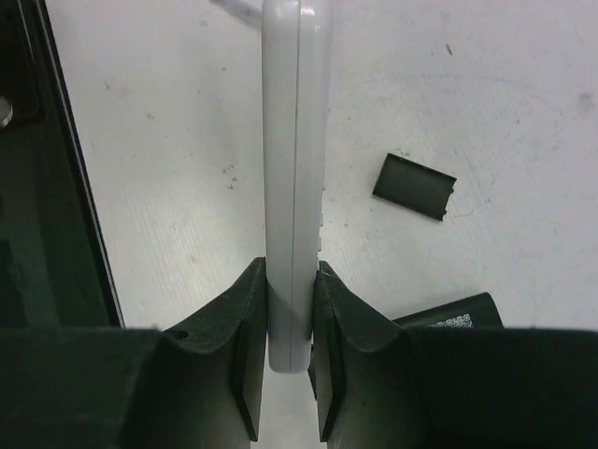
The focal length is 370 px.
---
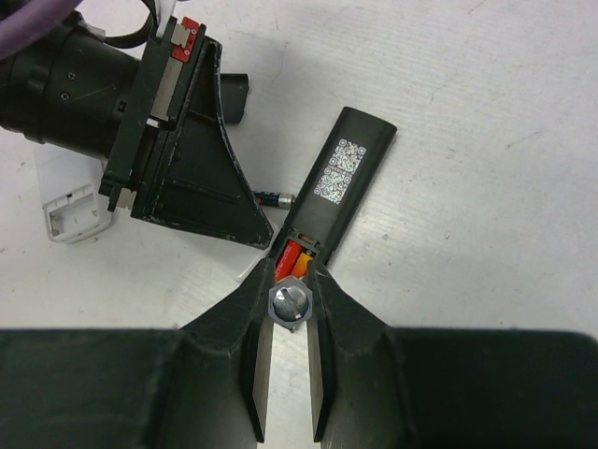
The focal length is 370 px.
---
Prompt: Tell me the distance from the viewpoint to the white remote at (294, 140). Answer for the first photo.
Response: 0.09 meters

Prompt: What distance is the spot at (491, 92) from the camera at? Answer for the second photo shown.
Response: 0.24 meters

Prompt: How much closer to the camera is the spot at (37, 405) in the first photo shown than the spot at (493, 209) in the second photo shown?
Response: 0.19 meters

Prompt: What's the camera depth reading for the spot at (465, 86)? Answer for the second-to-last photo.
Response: 0.33 meters

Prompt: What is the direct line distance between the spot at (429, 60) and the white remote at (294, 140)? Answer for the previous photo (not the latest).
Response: 0.30 meters

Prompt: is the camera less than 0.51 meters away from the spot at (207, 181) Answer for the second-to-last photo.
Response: yes

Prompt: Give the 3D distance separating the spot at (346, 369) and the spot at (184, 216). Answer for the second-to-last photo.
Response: 0.26 meters

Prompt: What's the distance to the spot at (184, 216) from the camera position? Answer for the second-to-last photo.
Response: 0.31 meters

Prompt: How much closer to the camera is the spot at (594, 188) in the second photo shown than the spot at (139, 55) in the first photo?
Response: 0.13 meters

